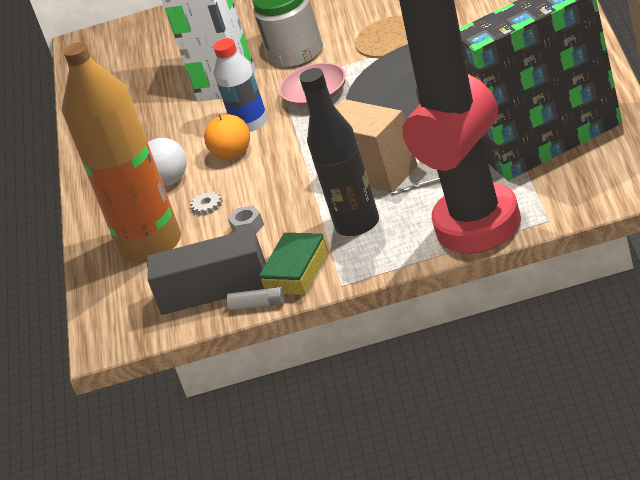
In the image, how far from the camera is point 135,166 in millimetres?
2728

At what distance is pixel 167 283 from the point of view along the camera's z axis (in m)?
2.676

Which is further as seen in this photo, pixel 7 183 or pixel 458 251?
pixel 7 183

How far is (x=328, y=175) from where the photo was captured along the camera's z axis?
2679 millimetres

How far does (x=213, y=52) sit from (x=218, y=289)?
476 mm

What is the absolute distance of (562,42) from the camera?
267.3cm

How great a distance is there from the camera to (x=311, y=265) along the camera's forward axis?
8.771ft

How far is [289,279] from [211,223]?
0.227 metres

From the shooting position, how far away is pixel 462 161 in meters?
2.579

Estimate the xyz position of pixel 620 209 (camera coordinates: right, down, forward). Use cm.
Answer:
(37.1, -3.8, 263.4)

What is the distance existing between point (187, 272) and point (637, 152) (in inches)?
23.32

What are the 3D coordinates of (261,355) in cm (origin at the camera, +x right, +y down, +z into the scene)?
(-10.3, 20.4, 376.9)

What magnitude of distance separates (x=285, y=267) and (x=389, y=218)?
166mm

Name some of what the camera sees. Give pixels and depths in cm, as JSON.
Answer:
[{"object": "bottle", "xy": [337, 160], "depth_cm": 266.3}, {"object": "box", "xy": [542, 80], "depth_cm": 268.7}]

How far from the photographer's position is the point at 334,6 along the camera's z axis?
3.206 m

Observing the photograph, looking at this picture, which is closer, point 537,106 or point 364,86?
point 537,106

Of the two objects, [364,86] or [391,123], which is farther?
[364,86]

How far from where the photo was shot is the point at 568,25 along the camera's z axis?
2.664m
